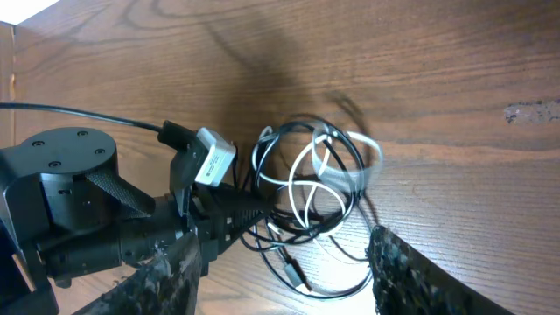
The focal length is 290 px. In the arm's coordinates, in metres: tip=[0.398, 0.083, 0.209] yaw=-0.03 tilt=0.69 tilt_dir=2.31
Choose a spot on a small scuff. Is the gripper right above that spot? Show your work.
Small scuff: at (539, 112)
Spot straight below the gripper: (387, 201)
Offset right in the image ~ 0.117 m
Offset up in the image ~ 0.077 m
Image right, in the arm's axes = (cos(yaw), sin(yaw)) = (cos(-0.03), sin(-0.03)) = (1.000, -0.030)
Image up, in the arm's axes = (-sin(yaw), cos(yaw)) = (0.030, 1.000)
Move = offset right * image right + offset up * image up = 0.117 * (1.000, -0.030) + 0.077 * (0.030, 1.000) = (0.119, 0.073) m
Goal = tip + move = (0.398, 0.083) + (0.119, 0.073) = (0.517, 0.156) m
Distance to move = sqrt(0.119**2 + 0.073**2) = 0.140 m
Lined up (within 0.02 m)? 0.140 >= 0.02, so no
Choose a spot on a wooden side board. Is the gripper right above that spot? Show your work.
Wooden side board: at (220, 65)
Spot straight below the gripper: (387, 201)
Offset right in the image ~ -0.212 m
Offset up in the image ~ 0.175 m
Image right, in the arm's axes = (cos(yaw), sin(yaw)) = (cos(-0.03), sin(-0.03)) = (1.000, -0.030)
Image up, in the arm's axes = (-sin(yaw), cos(yaw)) = (0.030, 1.000)
Move = offset right * image right + offset up * image up = -0.212 * (1.000, -0.030) + 0.175 * (0.030, 1.000) = (-0.207, 0.181) m
Goal = tip + move = (0.398, 0.083) + (-0.207, 0.181) = (0.191, 0.264) m
Distance to move = sqrt((-0.207)**2 + 0.181**2) = 0.275 m
Lined up (within 0.02 m)? 0.275 >= 0.02, so no
